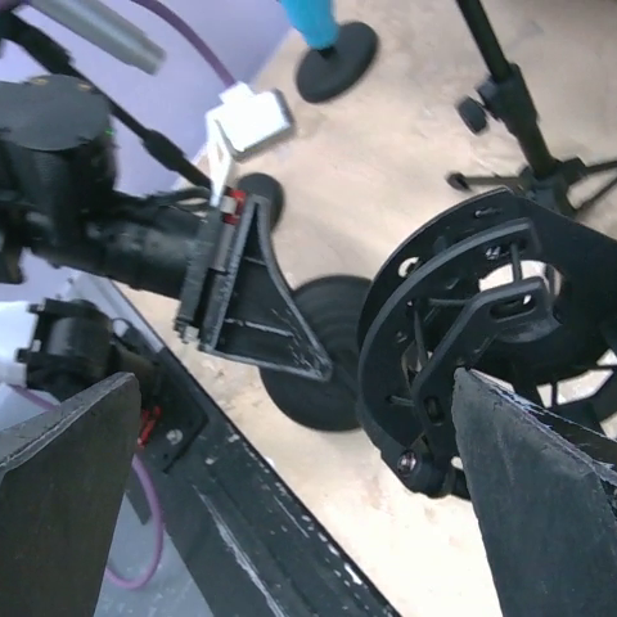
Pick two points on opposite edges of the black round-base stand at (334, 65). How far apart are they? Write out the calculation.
Real span ≈ 10.6 cm
Edge pixels: (299, 92), (376, 34)
Span in pixels = √((376 - 299)² + (92 - 34)²) = 96 px
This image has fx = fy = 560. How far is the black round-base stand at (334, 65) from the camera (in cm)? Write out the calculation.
Depth = focal length · real span / span in pixels = 560 · 10.6 / 96 = 61.8 cm
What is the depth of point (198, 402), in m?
0.55
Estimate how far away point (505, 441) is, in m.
0.10
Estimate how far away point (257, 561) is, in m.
0.44
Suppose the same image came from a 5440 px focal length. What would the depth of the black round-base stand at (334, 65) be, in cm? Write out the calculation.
Depth = focal length · real span / span in pixels = 5440 · 10.6 / 96 = 600.7 cm
